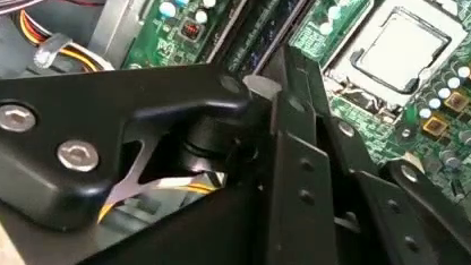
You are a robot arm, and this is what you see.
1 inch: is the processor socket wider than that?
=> Yes
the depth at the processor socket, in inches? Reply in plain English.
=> Measured from the camera, the processor socket is 8.7 inches away.
